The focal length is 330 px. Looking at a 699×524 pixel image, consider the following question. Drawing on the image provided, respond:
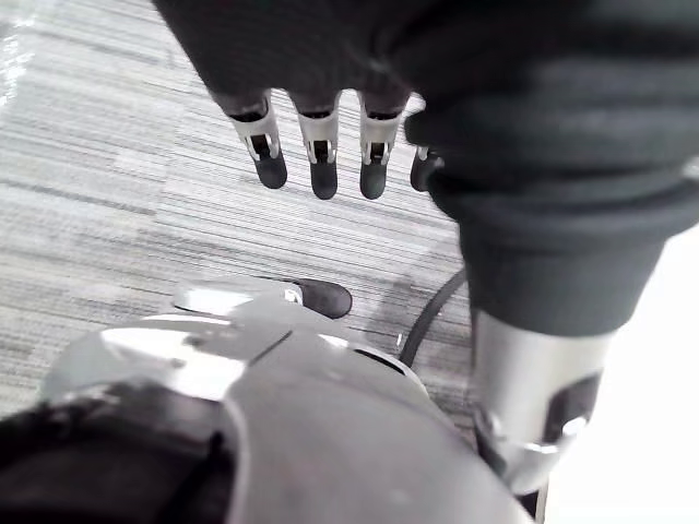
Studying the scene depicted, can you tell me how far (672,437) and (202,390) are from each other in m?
0.38

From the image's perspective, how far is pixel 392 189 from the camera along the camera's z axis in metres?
0.67

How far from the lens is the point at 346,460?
68 mm

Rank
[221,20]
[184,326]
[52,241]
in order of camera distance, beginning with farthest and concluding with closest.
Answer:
[52,241], [184,326], [221,20]

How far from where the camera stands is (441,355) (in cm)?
63.0

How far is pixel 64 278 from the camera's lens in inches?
21.46

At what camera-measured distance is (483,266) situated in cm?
6.7

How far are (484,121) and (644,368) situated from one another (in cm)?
33.7

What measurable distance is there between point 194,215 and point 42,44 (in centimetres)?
42.9

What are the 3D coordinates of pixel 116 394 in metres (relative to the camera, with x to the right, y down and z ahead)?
(-0.061, 0.031, 0.083)

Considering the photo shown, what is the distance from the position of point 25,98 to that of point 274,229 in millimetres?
491

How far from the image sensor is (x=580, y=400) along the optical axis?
7.4 centimetres

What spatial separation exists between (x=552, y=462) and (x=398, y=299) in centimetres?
54.6

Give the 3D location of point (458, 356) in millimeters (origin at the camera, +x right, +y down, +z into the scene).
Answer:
(191, 164, 635)

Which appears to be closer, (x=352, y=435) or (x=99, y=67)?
(x=352, y=435)

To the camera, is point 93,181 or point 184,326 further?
point 93,181

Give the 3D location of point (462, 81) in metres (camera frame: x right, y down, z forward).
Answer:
(0.017, -0.031, 0.055)

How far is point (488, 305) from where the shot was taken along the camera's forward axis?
7.0 centimetres

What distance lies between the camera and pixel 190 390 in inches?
3.18

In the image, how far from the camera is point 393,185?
2.190ft

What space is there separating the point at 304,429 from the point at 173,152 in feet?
2.21

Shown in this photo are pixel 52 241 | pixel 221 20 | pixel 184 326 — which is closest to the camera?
pixel 221 20
